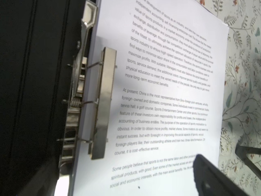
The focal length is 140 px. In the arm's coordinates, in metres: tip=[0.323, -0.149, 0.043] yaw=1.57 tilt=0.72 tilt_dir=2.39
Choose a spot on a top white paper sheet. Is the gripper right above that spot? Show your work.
Top white paper sheet: pixel (153, 97)
Going straight down, the gripper lands at: (107, 149)
Gap right in the picture ≈ 0.051 m
Gap up in the picture ≈ 0.040 m
Picture right, in the arm's axes = (cos(yaw), sin(yaw)) = (cos(1.57), sin(1.57)) = (0.001, 1.000)
Picture up, in the arm's axes = (-sin(yaw), cos(yaw)) = (-1.000, 0.001)
Move = gap right × picture right + gap up × picture up = 0.051 × (0.001, 1.000) + 0.040 × (-1.000, 0.001) = (-0.040, 0.051) m
Goal = tip + move = (0.323, -0.149) + (-0.040, 0.051) = (0.283, -0.098) m
Length of the move = √((-0.040)² + 0.051²) = 0.065 m
Lined up (within 0.02 m)? 0.065 ≥ 0.02, so no
